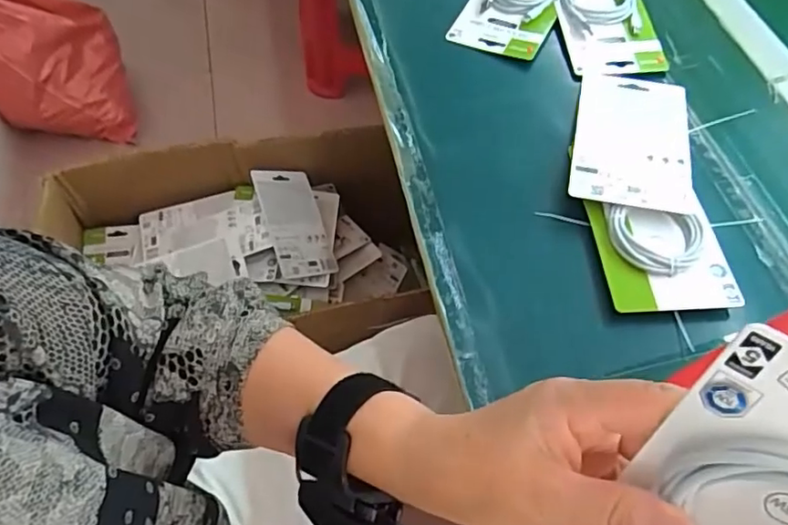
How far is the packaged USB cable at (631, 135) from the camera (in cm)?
53.1
